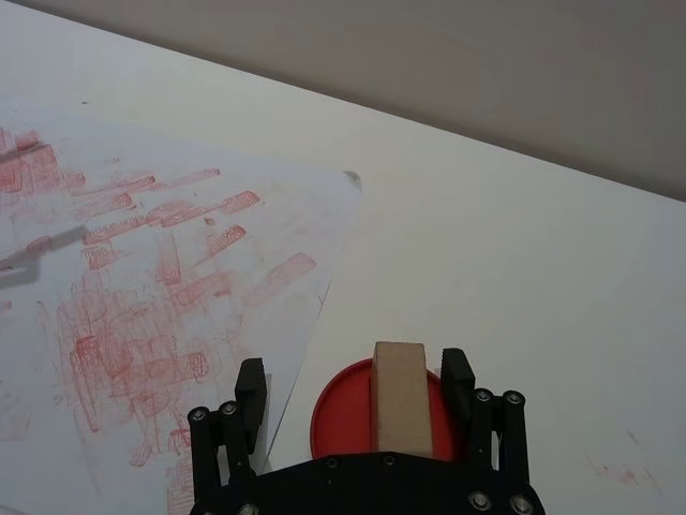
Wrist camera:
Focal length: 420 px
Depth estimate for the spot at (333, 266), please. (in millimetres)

Approximately 223 millimetres.

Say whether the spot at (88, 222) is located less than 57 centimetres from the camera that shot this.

Yes.

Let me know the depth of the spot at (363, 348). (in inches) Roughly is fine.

Approximately 8 inches.

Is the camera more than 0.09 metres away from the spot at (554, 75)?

Yes.

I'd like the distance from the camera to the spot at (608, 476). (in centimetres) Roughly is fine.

Approximately 17 centimetres.

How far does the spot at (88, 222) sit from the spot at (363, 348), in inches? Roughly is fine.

Approximately 7 inches.

